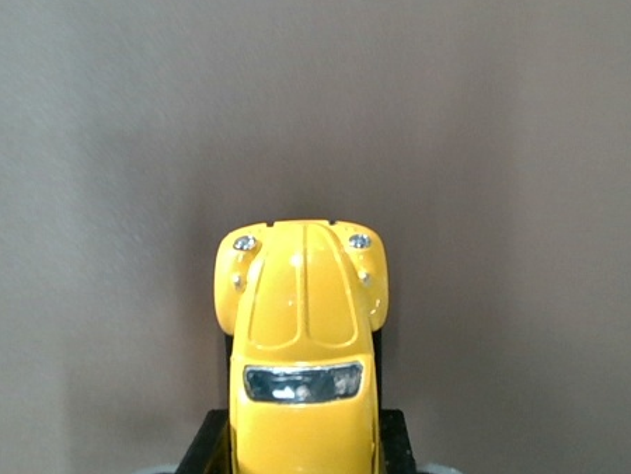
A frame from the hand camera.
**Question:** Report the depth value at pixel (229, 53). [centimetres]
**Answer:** 15.7 cm.

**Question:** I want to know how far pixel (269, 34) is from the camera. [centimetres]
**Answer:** 15.9 cm.

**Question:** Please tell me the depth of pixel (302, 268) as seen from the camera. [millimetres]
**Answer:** 136 mm.

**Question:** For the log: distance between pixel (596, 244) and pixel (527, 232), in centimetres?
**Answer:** 2.7 cm.

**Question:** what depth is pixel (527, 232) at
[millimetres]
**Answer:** 177 mm.

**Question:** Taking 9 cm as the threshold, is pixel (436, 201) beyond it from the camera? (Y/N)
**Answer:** Y.

